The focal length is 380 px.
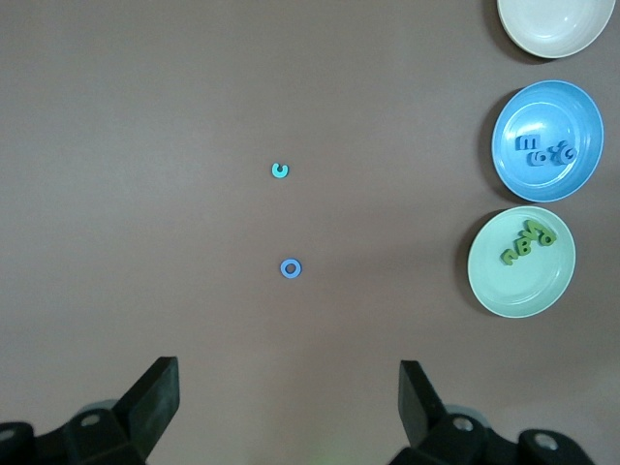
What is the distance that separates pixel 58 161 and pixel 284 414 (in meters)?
0.560

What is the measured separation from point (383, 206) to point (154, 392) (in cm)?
54.2

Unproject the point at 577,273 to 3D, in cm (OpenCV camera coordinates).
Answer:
(48.8, 6.8, 68.6)

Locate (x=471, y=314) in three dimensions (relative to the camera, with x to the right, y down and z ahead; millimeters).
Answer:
(286, 141, 677)

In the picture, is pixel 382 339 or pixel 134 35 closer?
pixel 134 35

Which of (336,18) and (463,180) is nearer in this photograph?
(336,18)

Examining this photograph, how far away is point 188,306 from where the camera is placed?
62.5cm

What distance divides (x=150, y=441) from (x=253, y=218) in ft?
1.639

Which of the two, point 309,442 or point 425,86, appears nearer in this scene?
point 425,86

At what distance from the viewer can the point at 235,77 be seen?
580mm

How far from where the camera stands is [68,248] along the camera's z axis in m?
0.593

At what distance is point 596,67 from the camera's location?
2.076ft

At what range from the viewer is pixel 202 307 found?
0.628m

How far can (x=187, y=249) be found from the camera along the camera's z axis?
61.2cm

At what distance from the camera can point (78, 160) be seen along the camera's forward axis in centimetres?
57.6

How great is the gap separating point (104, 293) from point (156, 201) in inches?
6.89

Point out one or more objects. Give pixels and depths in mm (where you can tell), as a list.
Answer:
- teal C-shaped letter (281,170): 606 mm
- blue plate (543,107): 627 mm
- empty beige plate (547,24): 610 mm
- pale green plate (513,292): 674 mm
- loose blue ring letter (291,269)

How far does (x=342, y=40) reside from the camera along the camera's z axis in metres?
0.587
